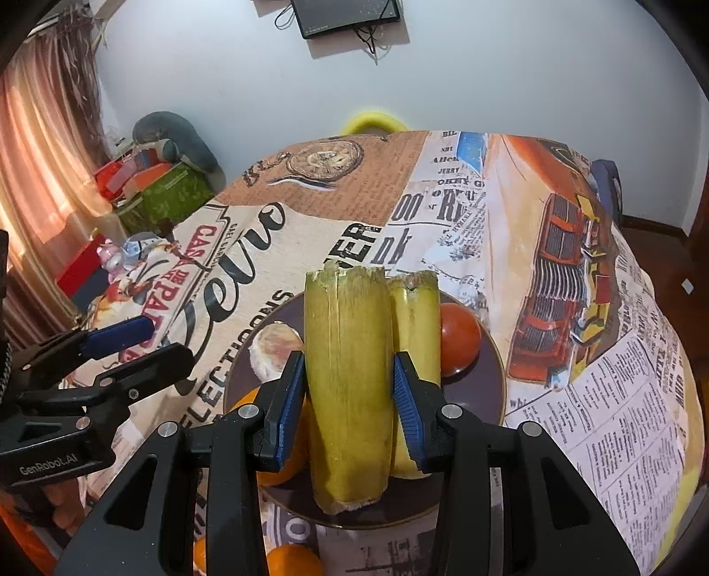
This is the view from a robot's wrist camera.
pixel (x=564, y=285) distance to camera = 19.1 centimeters.
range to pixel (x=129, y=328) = 14.0 centimeters.
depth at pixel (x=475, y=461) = 5.3 centimeters.
